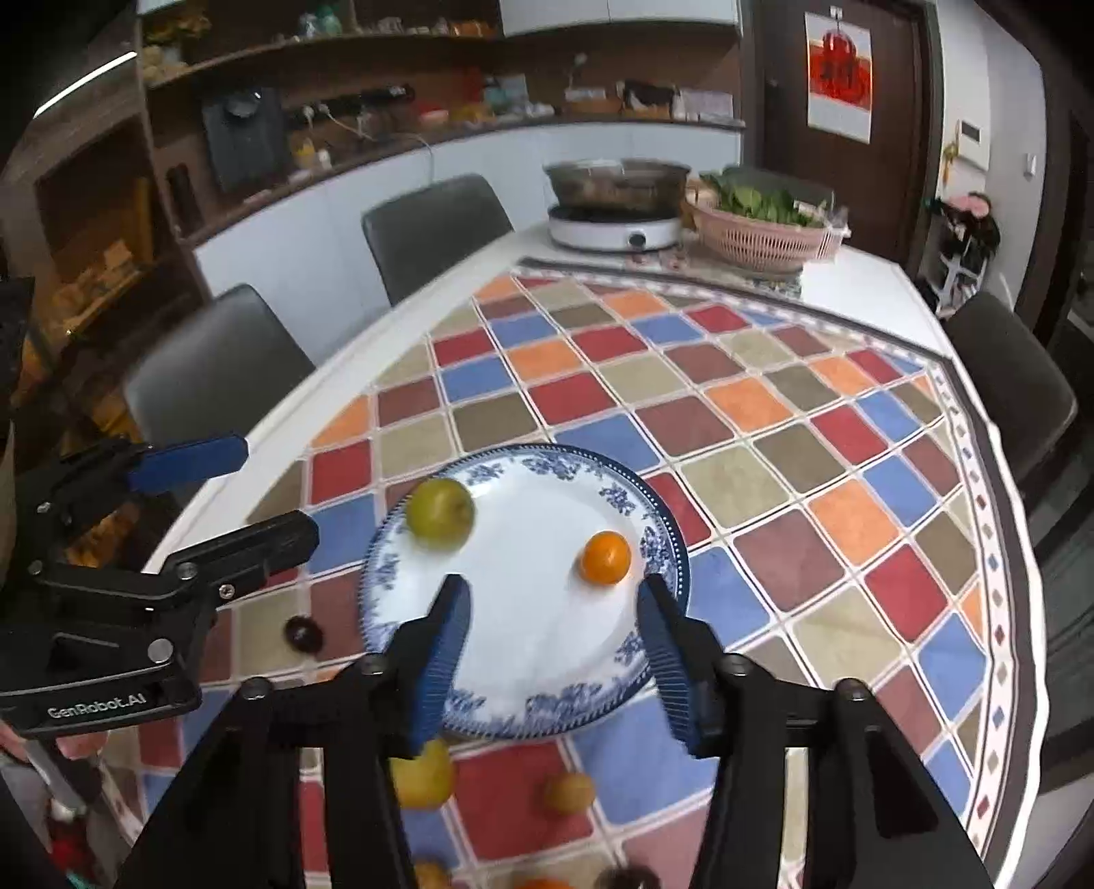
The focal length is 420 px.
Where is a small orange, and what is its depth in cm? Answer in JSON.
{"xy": [605, 556], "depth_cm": 24.8}
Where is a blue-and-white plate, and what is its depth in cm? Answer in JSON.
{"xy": [548, 455], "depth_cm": 32.6}
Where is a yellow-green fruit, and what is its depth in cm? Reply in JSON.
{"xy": [423, 777], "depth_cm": 15.6}
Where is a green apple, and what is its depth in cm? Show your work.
Position in the image: (440, 513)
Opposite edges: (440, 478), (440, 552)
Apparent size = 552 − 478 = 74 px
Actual size ≈ 4.9 cm
Distance from the camera = focal length × actual size / apparent size = 420 × 4.9 / 74 = 27.8 cm
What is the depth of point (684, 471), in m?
0.319
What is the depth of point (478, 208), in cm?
82.8
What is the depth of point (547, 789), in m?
0.168
